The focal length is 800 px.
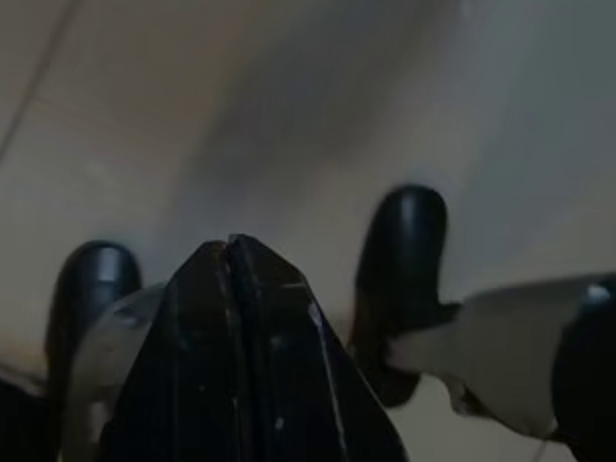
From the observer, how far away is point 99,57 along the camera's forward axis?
2.075 ft

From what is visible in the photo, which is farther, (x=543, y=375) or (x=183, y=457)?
(x=543, y=375)

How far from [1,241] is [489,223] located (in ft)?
1.445

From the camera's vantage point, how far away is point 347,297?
73.3 cm

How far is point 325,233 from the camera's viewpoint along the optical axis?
0.719 meters

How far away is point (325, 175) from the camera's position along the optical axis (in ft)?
2.336

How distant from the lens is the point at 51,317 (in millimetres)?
644

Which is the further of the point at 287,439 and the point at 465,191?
the point at 465,191

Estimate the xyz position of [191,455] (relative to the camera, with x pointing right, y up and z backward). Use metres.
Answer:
(-0.010, -0.020, -0.071)

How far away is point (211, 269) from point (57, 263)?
1.903 feet

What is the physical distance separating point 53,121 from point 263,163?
18.1 cm

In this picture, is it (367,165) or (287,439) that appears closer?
(287,439)

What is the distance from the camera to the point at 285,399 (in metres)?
0.077

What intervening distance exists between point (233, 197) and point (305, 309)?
23.65 inches

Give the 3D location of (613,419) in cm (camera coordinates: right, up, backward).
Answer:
(13.9, -8.7, -40.1)

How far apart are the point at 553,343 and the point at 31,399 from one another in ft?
1.415

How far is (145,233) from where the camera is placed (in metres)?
0.665

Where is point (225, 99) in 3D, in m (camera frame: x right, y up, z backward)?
(-0.071, 0.112, -0.672)

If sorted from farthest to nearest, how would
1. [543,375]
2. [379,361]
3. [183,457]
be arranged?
[379,361] → [543,375] → [183,457]

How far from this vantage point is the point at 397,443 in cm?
7.8

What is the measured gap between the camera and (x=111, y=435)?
0.079m

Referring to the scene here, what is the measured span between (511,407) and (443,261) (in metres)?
0.279

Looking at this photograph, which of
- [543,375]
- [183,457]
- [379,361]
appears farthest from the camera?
[379,361]
